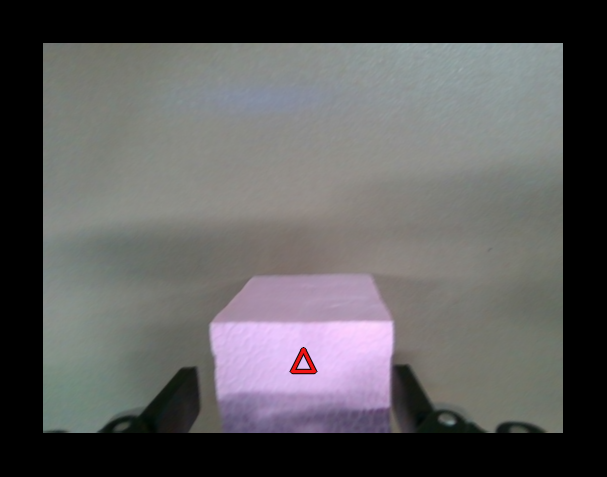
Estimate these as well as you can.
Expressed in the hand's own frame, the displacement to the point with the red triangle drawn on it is 0.00m to the right, 0.03m up and 0.05m back.
